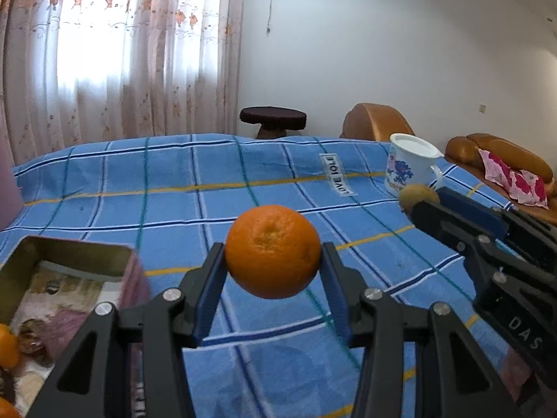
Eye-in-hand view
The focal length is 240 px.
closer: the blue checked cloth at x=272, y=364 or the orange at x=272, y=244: orange
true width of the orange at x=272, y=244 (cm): 4.4
